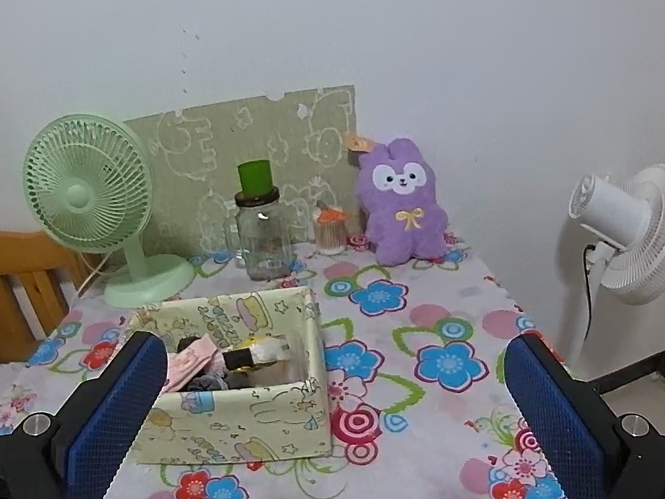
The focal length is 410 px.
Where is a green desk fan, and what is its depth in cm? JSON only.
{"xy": [90, 187], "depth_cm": 49.3}
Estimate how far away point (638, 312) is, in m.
0.969
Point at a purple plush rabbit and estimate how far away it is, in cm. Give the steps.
Pixel: (395, 184)
Endpoints: (366, 210), (435, 194)
Apparent size = √((435 - 366)² + (210 - 194)²) = 71 px
Actual size ≈ 11.7 cm
Distance = focal length · actual size / apparent size = 410 · 11.7 / 71 = 67.6 cm
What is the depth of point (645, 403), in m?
0.982
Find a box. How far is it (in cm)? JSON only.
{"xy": [265, 423], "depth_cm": 29.6}
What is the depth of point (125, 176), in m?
0.512
